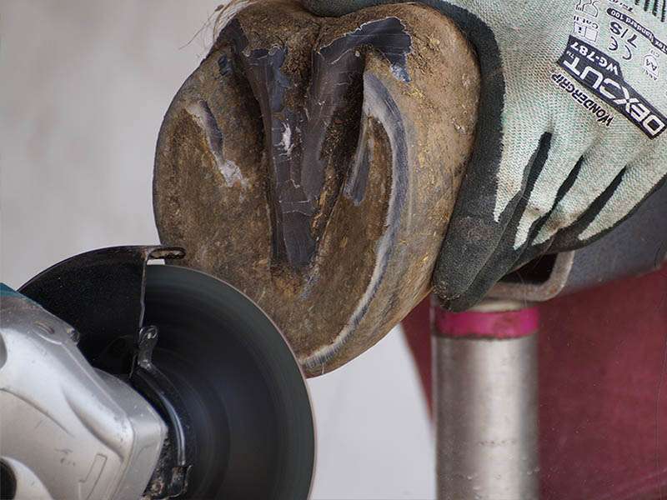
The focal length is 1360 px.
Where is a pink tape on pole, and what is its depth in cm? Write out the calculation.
Location: (486, 323)
Opposite edges: (433, 323), (538, 323)
Apparent size = 538 - 433 = 105 px
Physical size: about 4.5 cm
Distance from the camera = focal length * physical size / apparent size = 1360 * 4.5 / 105 = 58.3 cm
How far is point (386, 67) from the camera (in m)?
0.435
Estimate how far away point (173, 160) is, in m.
0.479
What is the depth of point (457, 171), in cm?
44.8
